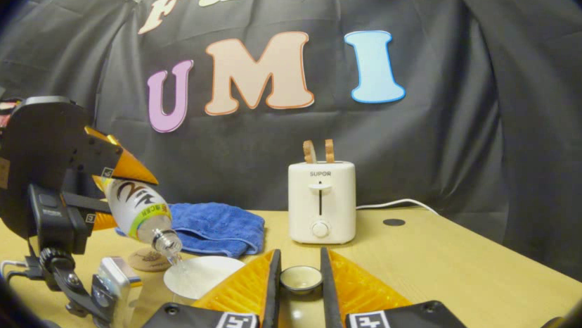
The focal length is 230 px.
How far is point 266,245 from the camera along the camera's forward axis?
42.0 centimetres

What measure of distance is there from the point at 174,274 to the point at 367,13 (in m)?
0.96

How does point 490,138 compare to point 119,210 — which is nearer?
point 119,210

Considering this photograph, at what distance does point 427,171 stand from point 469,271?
45.6 centimetres

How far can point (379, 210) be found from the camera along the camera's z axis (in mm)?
651

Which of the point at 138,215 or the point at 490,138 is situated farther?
the point at 490,138

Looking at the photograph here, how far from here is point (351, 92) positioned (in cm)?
66.1

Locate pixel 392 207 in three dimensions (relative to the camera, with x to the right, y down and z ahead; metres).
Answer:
(0.327, 0.163, 0.660)

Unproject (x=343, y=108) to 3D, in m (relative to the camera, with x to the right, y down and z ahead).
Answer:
(0.165, -0.199, 0.676)

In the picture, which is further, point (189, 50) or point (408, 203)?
point (189, 50)

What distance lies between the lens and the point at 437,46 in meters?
0.56

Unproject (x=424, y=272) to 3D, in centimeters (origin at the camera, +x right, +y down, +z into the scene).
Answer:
(19.7, 18.6, 25.6)

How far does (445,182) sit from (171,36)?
128.1 cm

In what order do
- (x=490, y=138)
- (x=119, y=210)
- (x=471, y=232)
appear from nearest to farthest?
(x=119, y=210) → (x=471, y=232) → (x=490, y=138)

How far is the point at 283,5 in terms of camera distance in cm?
65.9

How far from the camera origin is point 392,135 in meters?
0.63

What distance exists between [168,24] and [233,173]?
2.878 feet

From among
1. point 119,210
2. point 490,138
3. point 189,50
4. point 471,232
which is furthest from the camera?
point 189,50

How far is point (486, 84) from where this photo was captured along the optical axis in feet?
1.71

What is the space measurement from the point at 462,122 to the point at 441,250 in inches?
19.92

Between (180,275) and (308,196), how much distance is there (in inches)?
10.76

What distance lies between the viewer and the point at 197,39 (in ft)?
2.37

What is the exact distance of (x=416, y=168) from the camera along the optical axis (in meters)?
0.62
